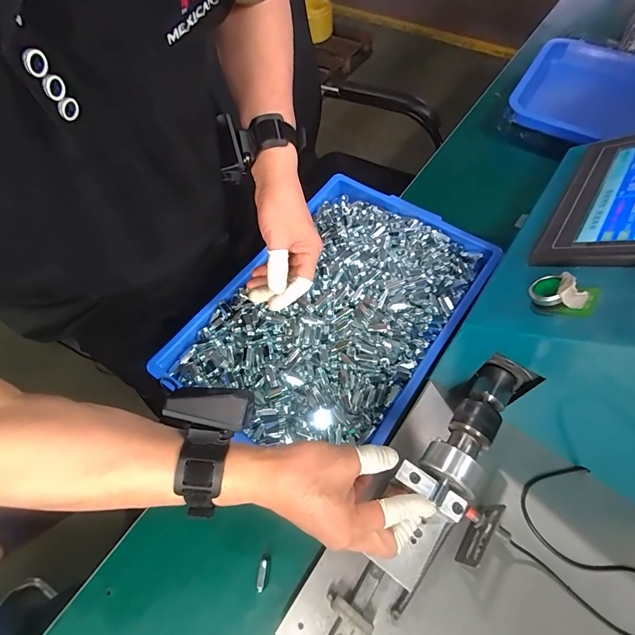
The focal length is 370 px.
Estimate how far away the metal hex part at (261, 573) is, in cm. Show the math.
Edge pixels: (265, 557), (259, 593)
Physical size ≈ 3.7 cm
Size in the image = √((265 - 259)² + (593 - 557)²) = 36 px
Depth = focal length · physical size / size in the image = 370 · 3.7 / 36 = 38.0 cm
